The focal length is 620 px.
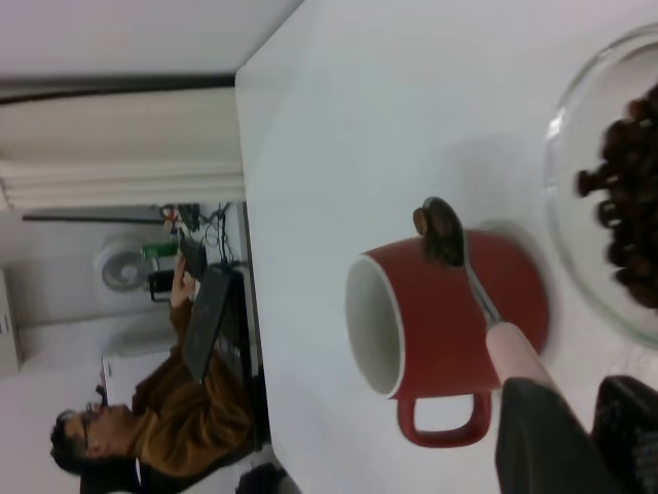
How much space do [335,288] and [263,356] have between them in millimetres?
382

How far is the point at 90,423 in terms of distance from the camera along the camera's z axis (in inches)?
83.07

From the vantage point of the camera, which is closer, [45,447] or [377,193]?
[377,193]

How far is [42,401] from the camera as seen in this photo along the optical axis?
9.754 ft

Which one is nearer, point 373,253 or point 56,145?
point 373,253

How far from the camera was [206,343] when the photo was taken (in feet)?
4.742

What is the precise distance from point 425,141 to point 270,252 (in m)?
0.455

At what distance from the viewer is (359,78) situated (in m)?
0.521

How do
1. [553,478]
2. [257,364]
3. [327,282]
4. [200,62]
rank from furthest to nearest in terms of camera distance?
[257,364], [200,62], [327,282], [553,478]

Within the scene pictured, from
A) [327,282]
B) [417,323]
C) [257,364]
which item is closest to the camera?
[417,323]

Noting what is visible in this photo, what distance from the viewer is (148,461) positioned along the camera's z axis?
1985mm

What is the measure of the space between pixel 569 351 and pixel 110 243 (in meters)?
2.787

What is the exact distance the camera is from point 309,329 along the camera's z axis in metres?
0.733

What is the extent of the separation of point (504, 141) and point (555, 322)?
0.103 metres

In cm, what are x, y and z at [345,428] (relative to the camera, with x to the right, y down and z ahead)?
(2.3, 18.4, 65.8)

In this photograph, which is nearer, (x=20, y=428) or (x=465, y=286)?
(x=465, y=286)

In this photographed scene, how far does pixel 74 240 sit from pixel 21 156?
2225 millimetres

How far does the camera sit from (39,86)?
3.130 feet

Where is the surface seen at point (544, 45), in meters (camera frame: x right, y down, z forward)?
(0.110, -0.103, 0.314)

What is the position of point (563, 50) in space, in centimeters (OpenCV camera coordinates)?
(11.5, -9.7, 30.2)

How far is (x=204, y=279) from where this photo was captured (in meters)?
1.683

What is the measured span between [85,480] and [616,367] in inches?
87.12

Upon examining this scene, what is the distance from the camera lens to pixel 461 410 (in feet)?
1.413
